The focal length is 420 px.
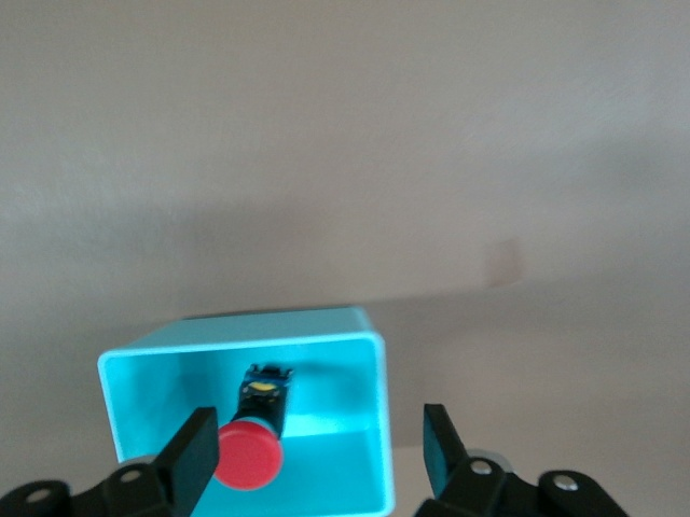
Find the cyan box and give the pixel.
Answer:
[372,355]

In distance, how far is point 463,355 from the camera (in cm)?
29.0

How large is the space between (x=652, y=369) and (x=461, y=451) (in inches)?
9.93

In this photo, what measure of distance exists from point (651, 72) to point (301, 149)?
22.2 centimetres

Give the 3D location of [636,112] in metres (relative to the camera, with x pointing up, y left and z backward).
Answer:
(0.095, -0.181, -0.260)

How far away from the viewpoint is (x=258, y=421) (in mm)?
221

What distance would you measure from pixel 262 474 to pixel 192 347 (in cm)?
7.6

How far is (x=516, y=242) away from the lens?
0.903 feet

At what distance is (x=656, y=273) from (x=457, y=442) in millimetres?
238

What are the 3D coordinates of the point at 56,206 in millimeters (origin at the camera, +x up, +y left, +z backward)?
(37, 190, -270)

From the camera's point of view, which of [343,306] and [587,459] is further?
[587,459]

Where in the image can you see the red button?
[248, 455]

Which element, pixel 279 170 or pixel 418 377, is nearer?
pixel 279 170

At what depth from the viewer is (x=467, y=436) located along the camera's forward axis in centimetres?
30.1

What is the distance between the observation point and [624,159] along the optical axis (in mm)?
265

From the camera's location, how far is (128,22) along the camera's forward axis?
0.249 meters

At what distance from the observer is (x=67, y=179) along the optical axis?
266 millimetres

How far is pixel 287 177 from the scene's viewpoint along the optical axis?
0.876 ft

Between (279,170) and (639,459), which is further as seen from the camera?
(639,459)
